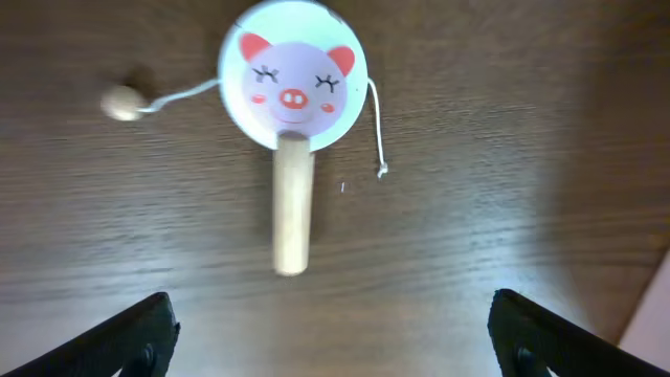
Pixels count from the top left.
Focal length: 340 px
[request] Say the move that gets the fingers lined up with the small pig-faced rattle drum.
[reply] Left by 15 millimeters / up by 53 millimeters.
[request] Along the gripper's forward direction, how far do the fingertips have left to the small pig-faced rattle drum?
[reply] Approximately 55 millimeters.
